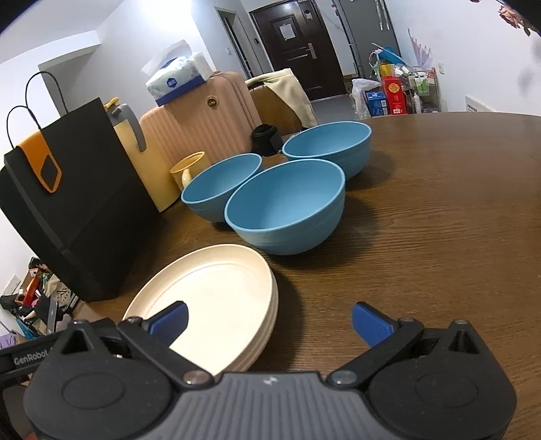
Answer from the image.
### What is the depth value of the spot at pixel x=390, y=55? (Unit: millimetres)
Somewhere near 1778 millimetres.

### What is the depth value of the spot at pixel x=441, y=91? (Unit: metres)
About 1.371 metres from the camera.

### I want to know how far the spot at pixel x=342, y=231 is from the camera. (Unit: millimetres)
Somewhere near 321 millimetres.

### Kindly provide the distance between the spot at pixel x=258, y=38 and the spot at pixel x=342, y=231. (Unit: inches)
Estimated: 199.1 inches.

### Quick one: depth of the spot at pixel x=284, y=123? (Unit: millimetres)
That's 796 millimetres.

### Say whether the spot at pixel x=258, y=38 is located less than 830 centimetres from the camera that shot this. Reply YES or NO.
YES.

